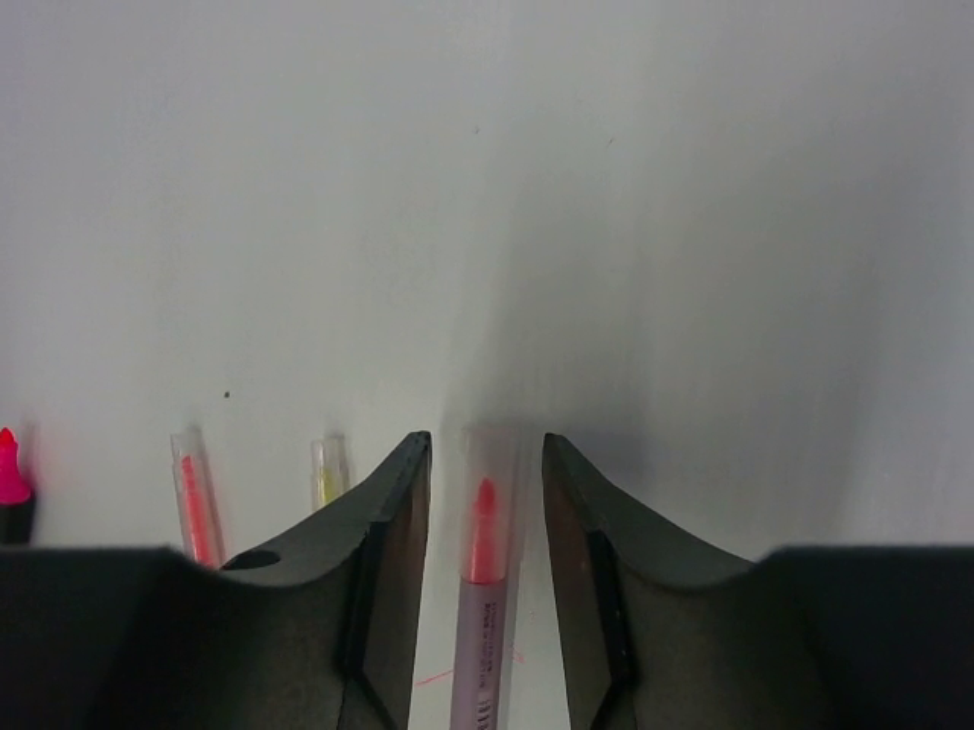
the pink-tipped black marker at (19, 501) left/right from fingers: 189 millimetres left.
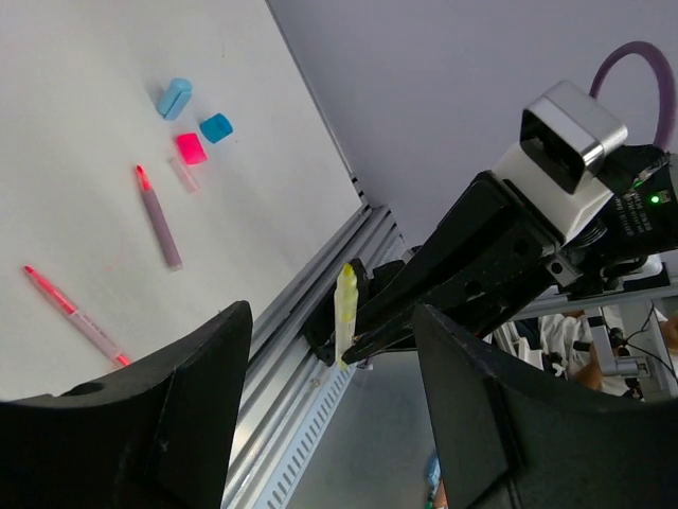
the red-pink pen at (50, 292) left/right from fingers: 213 millimetres left.
